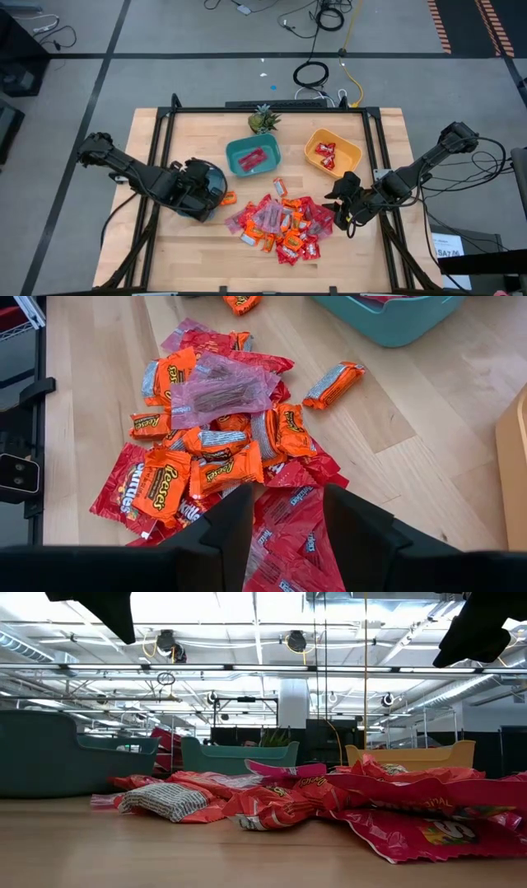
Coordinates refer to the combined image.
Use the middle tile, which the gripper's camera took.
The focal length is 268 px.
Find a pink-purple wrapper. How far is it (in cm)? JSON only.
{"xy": [220, 391], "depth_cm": 30.1}
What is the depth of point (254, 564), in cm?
24.1
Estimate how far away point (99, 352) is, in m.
0.415
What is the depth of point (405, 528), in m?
0.069
